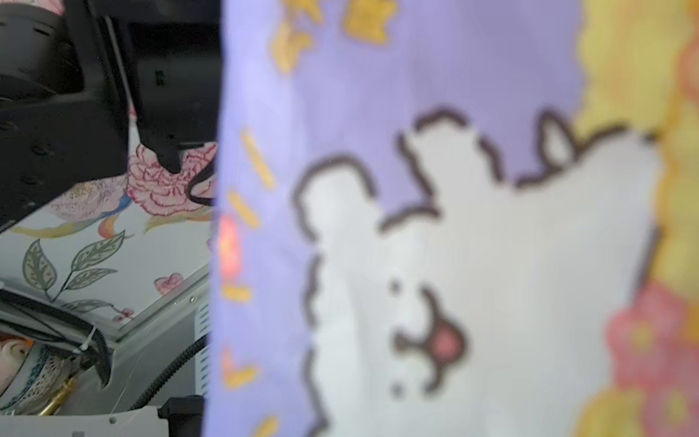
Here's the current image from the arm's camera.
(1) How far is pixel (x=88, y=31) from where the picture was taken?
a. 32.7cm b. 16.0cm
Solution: b
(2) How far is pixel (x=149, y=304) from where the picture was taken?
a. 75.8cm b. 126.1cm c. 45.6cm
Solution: a
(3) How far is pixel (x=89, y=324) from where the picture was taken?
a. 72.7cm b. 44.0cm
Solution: a
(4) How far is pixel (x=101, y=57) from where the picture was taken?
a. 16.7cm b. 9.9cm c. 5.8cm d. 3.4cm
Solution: a
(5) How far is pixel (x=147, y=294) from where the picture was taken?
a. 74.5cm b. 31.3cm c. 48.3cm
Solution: a
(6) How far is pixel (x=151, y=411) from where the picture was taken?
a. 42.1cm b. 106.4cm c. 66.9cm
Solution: a
